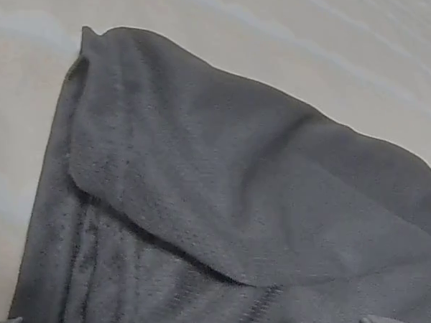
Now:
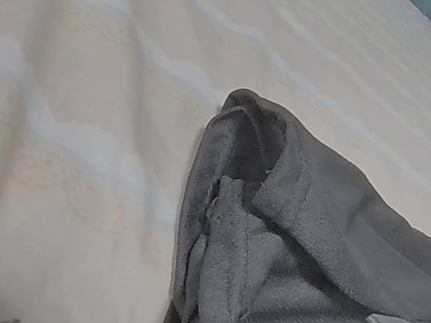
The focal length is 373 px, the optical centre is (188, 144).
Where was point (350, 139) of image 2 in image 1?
[269, 48]
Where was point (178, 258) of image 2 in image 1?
[30, 260]
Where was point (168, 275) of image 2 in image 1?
[15, 286]
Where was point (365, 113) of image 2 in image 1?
[288, 14]
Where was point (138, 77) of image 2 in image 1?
out of view
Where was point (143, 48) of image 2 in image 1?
out of view
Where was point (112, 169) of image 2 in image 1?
out of view
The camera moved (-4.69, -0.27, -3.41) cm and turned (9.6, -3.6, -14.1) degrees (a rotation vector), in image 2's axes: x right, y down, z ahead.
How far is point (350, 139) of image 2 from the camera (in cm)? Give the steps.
Match in image 1: (269, 48)
Lens distortion: too large to triangulate
Depth ≈ 26.7 cm
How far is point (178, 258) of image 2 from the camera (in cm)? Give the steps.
Match in image 1: (30, 260)
Lens distortion: too large to triangulate
Depth ≈ 13.3 cm
